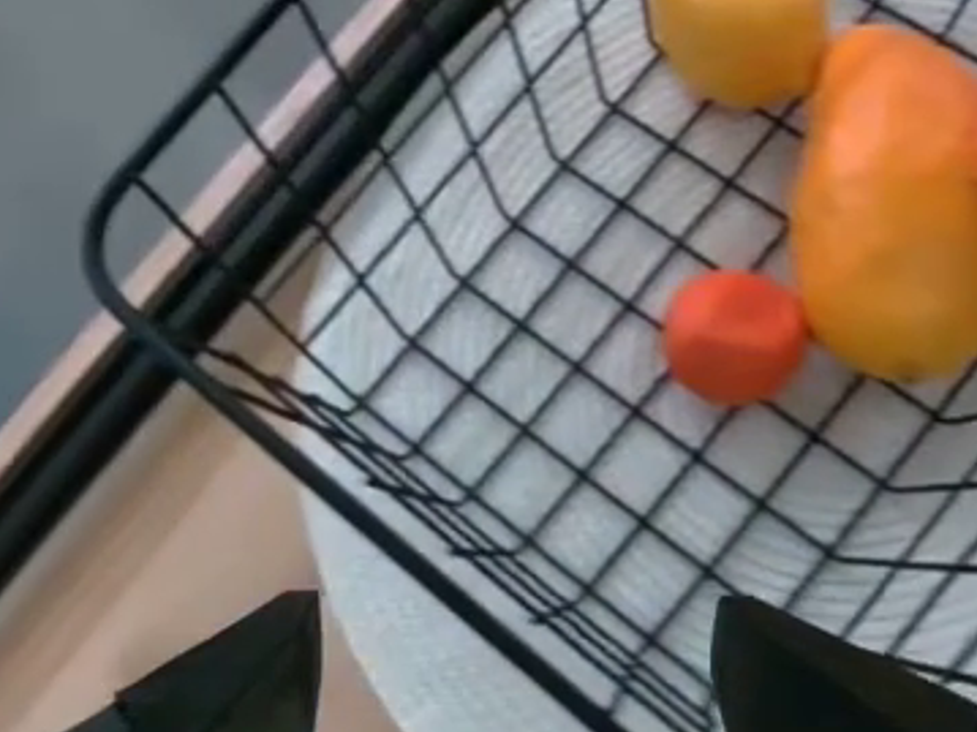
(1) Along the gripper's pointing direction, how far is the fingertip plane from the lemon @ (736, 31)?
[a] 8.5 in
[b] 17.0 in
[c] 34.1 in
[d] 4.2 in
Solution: a
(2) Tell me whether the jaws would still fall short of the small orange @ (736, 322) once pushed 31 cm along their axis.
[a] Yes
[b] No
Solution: b
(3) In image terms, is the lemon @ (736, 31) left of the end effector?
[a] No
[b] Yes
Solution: a
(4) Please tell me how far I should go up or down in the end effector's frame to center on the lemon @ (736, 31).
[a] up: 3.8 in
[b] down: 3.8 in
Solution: a
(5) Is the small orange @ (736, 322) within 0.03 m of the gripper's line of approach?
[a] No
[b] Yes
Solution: a
